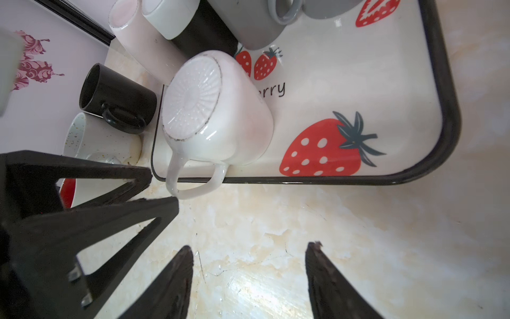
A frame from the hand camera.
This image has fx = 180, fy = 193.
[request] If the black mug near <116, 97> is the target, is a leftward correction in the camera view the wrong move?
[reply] No.
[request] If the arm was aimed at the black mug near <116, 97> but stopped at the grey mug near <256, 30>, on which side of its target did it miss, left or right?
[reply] Right.
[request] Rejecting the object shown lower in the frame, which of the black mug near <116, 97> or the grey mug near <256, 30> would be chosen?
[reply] The grey mug.
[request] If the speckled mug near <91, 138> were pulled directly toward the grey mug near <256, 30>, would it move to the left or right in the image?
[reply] Right.
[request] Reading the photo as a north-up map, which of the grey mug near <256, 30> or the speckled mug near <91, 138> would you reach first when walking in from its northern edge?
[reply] The grey mug.
